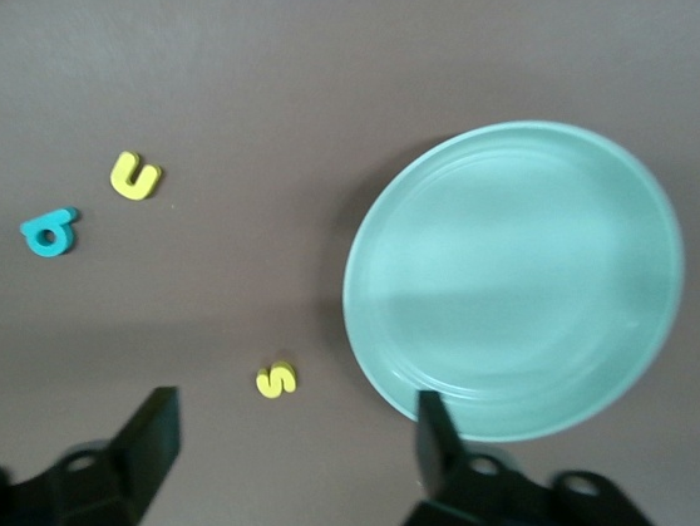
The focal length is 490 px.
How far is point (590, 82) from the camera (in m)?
0.281
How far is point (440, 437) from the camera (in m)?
0.122
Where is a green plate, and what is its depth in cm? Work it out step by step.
Position in the image: (514, 278)
Endpoints: (361, 225), (667, 336)
Apparent size = √((667 − 361)² + (336 − 225)²) = 326 px
True size ≈ 19.7 cm
Depth = focal length × true size / apparent size = 490 × 19.7 / 326 = 29.6 cm
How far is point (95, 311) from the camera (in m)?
0.309
